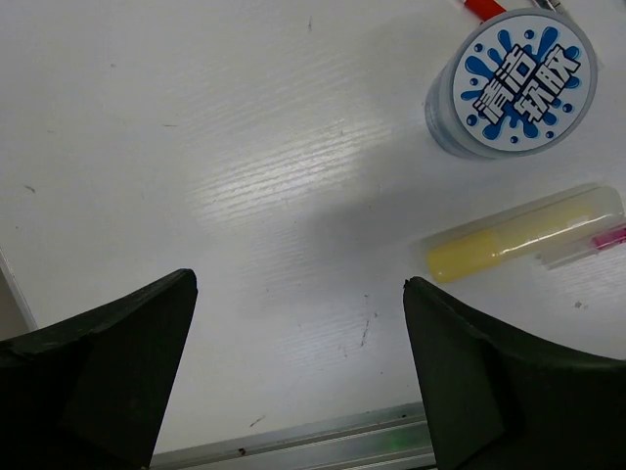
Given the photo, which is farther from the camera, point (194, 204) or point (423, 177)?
point (194, 204)

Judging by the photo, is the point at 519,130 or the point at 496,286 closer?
the point at 519,130

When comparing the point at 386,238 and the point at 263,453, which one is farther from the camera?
the point at 263,453

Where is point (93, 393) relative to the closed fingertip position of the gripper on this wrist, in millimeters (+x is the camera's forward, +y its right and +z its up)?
(-66, -42, -17)

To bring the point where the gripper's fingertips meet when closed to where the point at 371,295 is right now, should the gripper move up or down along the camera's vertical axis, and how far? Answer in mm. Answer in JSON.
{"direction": "down", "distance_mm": 23}

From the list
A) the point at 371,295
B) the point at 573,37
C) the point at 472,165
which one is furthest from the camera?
the point at 371,295

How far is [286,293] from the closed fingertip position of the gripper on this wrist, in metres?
0.133

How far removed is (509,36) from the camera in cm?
16.7

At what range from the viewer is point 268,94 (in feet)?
0.834

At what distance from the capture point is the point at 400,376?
27.9 centimetres

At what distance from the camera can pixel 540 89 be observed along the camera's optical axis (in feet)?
0.555

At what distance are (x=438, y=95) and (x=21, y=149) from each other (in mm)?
302

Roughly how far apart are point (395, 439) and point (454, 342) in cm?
23.1

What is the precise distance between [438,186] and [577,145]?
0.085m

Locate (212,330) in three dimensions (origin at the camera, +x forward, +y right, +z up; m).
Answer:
(0.295, -0.077, -0.071)

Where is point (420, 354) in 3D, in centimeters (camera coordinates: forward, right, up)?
(12.6, 3.5, -3.8)

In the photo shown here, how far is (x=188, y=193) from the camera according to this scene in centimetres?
27.6

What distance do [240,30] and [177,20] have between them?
1.73 inches

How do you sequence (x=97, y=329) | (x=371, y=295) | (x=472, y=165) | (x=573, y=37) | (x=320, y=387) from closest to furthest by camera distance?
(x=97, y=329) → (x=573, y=37) → (x=472, y=165) → (x=371, y=295) → (x=320, y=387)

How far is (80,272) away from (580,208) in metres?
0.359

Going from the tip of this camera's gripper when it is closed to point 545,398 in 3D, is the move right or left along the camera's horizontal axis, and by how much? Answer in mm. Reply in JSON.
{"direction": "right", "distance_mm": 42}

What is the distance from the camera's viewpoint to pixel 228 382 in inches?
11.88

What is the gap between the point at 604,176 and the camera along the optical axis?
23.4 cm

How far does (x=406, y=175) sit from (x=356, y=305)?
0.096 meters

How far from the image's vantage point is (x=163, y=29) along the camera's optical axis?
0.256 meters

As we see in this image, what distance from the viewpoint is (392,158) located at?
0.821ft

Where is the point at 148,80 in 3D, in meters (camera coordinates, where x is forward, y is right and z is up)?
(0.264, -0.114, 0.109)
